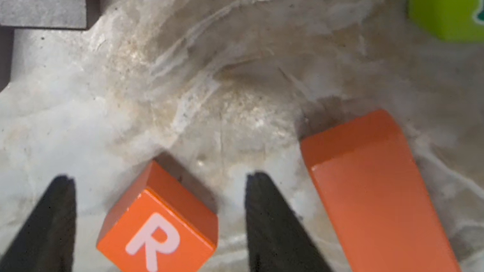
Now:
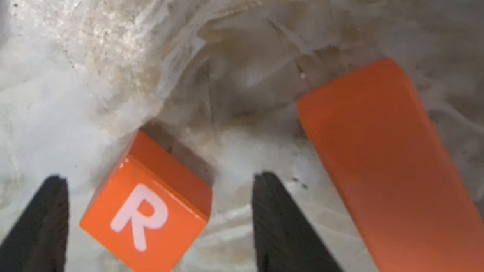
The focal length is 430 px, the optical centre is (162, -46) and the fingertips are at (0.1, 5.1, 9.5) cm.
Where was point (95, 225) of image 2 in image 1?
[109, 247]
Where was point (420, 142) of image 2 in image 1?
[407, 184]
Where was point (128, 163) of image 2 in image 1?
[144, 193]
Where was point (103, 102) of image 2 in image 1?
[120, 132]
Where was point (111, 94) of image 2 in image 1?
[128, 126]
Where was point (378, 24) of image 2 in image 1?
[376, 80]
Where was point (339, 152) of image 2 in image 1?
[335, 189]
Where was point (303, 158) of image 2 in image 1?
[302, 192]
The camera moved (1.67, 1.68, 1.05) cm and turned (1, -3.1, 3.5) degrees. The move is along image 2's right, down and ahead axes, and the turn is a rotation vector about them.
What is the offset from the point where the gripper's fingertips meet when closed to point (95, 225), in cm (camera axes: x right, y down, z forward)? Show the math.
Same point in image 1: (109, 247)
Lens distortion: small
Corrected for the turn = (109, 247) rotated by (-1, 3.1, -3.5) degrees = (150, 259)
Parallax in x = 150 − 95 = 55 px
Pixels from centre = 150 − 162 = -12 px
Depth = (focal length × move right − pixels from centre × move ahead) / parallax = (430 × 1.67 − (-12) × 1.05) / 55 = (718.1 − (-12.6)) / 55 = 730.7 / 55 = 13.3 cm
Right of the camera ≈ -2.1 cm
Down from the camera ≈ 7.8 cm
Offset = (right, down, depth) − fingertips = (-2.1, 7.8, 13.3) − (0.1, 5.1, 9.5) = (-2.2, 2.7, 3.8) cm
Would closing now pinch that exact spot? no
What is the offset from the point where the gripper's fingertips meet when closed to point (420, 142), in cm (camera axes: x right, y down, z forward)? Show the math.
Same point in image 1: (407, 184)
Lens distortion: small, but non-square pixels can throw off triangulation
Depth ≈ 11.1 cm
Right of the camera ≈ 6.7 cm
Down from the camera ≈ 4.5 cm
Offset = (right, down, depth) − fingertips = (6.7, 4.5, 11.1) − (0.1, 5.1, 9.5) = (6.6, -0.6, 1.6) cm
Would closing now pinch that exact spot? no
